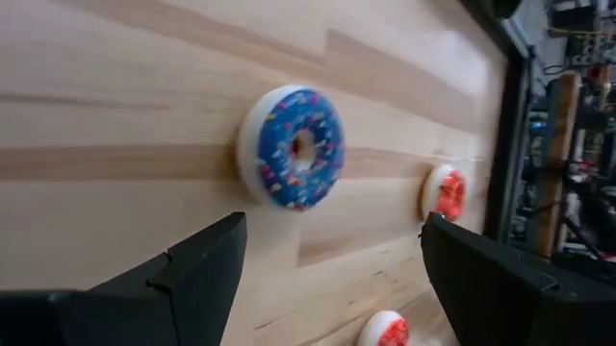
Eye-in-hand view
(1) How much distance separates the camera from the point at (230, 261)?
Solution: About 8.9 cm
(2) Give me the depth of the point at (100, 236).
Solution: About 8.7 cm
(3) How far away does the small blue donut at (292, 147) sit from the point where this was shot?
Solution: About 11.3 cm
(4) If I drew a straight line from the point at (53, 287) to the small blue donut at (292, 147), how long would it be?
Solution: About 8.0 cm
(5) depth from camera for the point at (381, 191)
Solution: About 19.6 cm
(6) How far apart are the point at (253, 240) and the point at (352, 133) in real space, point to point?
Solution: About 7.8 cm
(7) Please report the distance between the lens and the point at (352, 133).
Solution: About 16.6 cm
